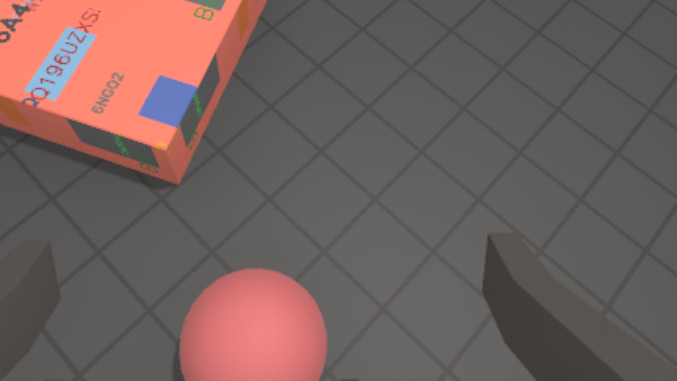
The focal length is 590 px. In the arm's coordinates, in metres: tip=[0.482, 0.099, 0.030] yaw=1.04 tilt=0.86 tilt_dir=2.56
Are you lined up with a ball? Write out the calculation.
Ball: pixel (253, 347)
Spot straight below the gripper: (272, 321)
Gap right in the image ~ -0.007 m
Gap up in the image ~ -0.009 m
Image right, in the arm's axes = (cos(yaw), sin(yaw)) = (cos(1.04), sin(1.04)) = (0.506, 0.862)
Image up, in the arm's axes = (-sin(yaw), cos(yaw)) = (-0.862, 0.506)
Move = gap right * image right + gap up * image up = -0.007 * (0.506, 0.862) + (-0.009) * (-0.862, 0.506) = (0.004, -0.011) m
Goal = tip + move = (0.482, 0.099) + (0.004, -0.011) = (0.486, 0.088) m
Length of the move = sqrt(0.004**2 + (-0.011)**2) = 0.012 m
Lined up (within 0.02 m)? 0.012 < 0.02, so yes
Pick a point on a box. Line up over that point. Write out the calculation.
Box: pixel (115, 36)
Spot straight below the gripper: (272, 321)
Gap right in the image ~ -0.076 m
Gap up in the image ~ 0.134 m
Image right, in the arm's axes = (cos(yaw), sin(yaw)) = (cos(1.04), sin(1.04)) = (0.506, 0.862)
Image up, in the arm's axes = (-sin(yaw), cos(yaw)) = (-0.862, 0.506)
Move = gap right * image right + gap up * image up = -0.076 * (0.506, 0.862) + 0.134 * (-0.862, 0.506) = (-0.154, 0.002) m
Goal = tip + move = (0.482, 0.099) + (-0.154, 0.002) = (0.328, 0.101) m
Length of the move = sqrt((-0.154)**2 + 0.002**2) = 0.154 m
Lined up already (within 0.02 m)? 0.154 >= 0.02, so no
